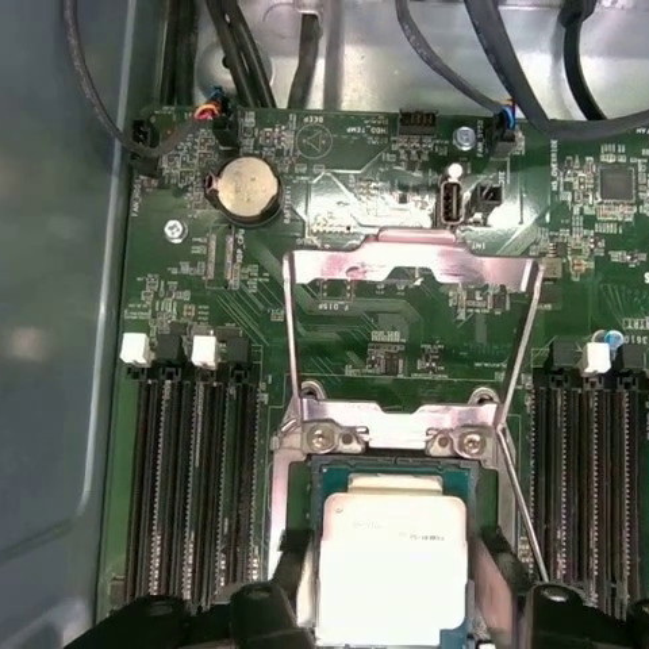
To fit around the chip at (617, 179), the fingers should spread one centimetre.
